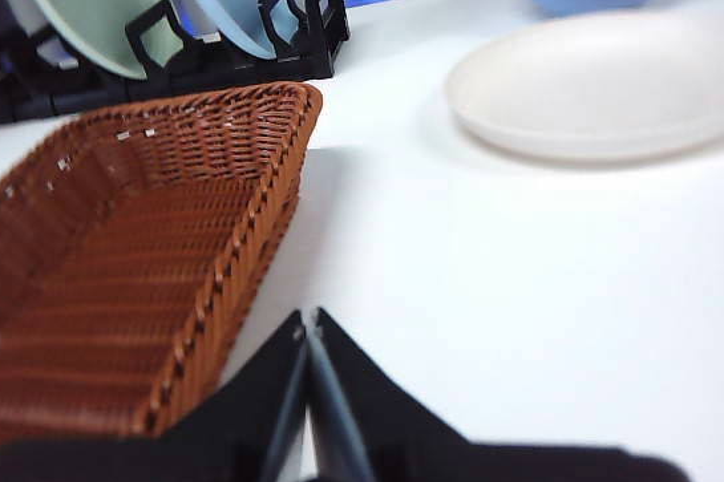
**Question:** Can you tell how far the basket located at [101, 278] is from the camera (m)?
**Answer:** 0.369 metres

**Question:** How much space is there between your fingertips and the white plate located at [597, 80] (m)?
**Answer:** 0.385 metres

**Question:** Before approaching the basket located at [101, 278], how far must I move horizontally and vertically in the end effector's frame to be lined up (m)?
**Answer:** Left by 0.127 metres, down by 0.100 metres

